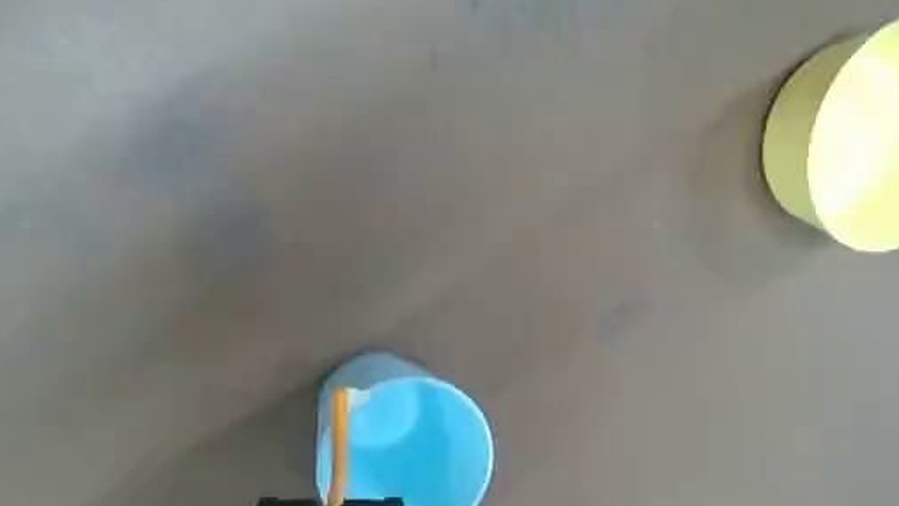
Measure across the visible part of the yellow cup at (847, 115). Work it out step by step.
True size ~ 10.7 cm
Opposite edges: (847, 38), (847, 245)
Apparent size = 245 - 38 = 207 px
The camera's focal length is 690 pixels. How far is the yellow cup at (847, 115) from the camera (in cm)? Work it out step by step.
Depth = focal length * true size / apparent size = 690 * 10.7 / 207 = 35.7 cm
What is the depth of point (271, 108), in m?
0.310
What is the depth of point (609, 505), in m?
0.432
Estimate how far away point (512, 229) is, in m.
0.357
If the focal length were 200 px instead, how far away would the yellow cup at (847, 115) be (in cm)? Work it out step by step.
Depth = focal length * true size / apparent size = 200 * 10.7 / 207 = 10.3 cm
